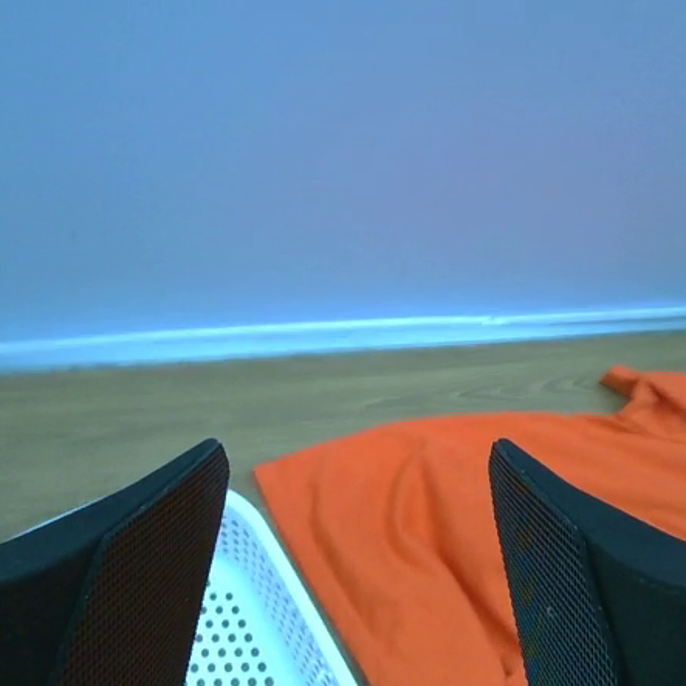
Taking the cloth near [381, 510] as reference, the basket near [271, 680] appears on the left side in the photo.
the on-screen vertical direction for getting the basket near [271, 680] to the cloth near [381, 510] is up
